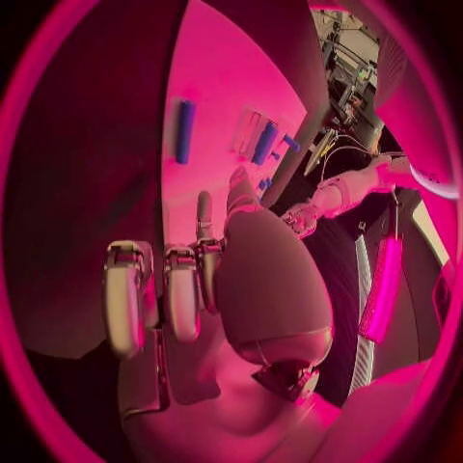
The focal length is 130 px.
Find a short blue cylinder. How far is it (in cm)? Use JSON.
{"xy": [187, 108], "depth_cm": 8.6}
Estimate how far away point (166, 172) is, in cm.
13.0
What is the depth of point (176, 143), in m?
0.115
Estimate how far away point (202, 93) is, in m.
0.098
